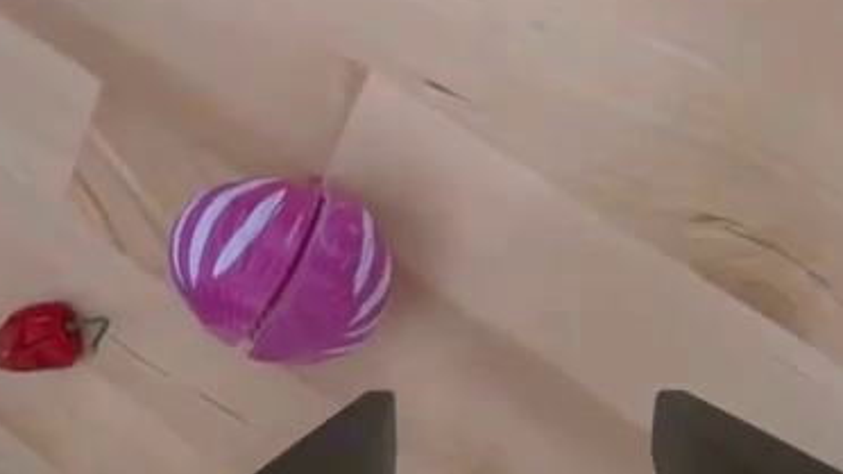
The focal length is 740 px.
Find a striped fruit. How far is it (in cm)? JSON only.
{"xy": [277, 248], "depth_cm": 16.9}
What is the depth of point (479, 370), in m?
0.20
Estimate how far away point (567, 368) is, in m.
0.20
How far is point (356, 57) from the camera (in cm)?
19.5
